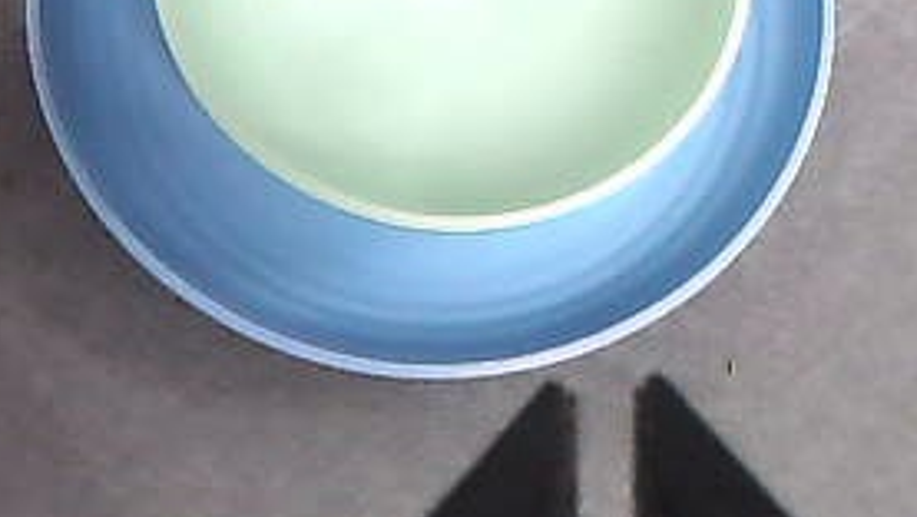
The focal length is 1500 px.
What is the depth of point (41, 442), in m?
0.350
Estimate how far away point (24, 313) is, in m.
0.361
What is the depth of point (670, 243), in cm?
37.2
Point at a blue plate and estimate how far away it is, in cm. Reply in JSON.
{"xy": [329, 286], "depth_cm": 36.3}
